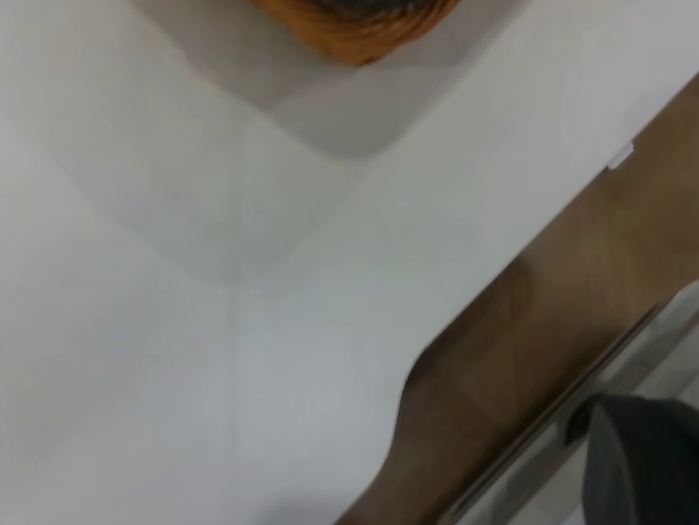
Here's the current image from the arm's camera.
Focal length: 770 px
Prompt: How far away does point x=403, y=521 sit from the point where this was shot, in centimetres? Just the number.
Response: 103.0

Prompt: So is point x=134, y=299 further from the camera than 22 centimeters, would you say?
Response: yes

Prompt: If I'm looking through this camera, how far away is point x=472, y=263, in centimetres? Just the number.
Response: 39.2

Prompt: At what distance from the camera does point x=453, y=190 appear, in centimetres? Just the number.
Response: 39.8

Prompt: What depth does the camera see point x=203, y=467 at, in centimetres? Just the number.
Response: 37.0

